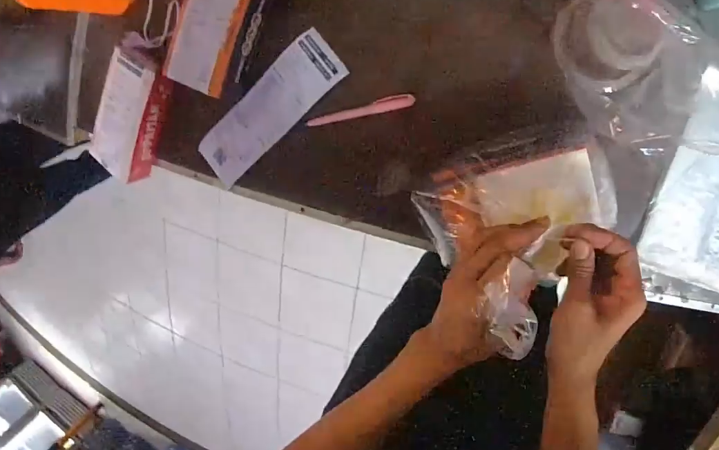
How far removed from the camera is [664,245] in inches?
17.40

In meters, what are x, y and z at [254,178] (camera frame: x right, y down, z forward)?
(-0.150, -0.061, 0.582)

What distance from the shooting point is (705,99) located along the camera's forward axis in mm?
373

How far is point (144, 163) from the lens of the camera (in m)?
0.595

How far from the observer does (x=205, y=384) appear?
2.140 metres

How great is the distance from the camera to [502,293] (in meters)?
0.296

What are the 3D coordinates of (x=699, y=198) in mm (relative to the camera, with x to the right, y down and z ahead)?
(430, -24, 414)

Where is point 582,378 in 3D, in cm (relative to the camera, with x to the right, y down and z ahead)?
(17.7, 13.5, 30.3)

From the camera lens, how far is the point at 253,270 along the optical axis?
65.78 inches

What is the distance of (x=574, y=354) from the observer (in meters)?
0.300

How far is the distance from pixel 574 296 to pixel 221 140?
0.489 metres

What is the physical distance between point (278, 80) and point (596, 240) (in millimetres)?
420

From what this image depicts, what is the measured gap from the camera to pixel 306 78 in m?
0.514

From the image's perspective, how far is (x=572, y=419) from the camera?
315mm
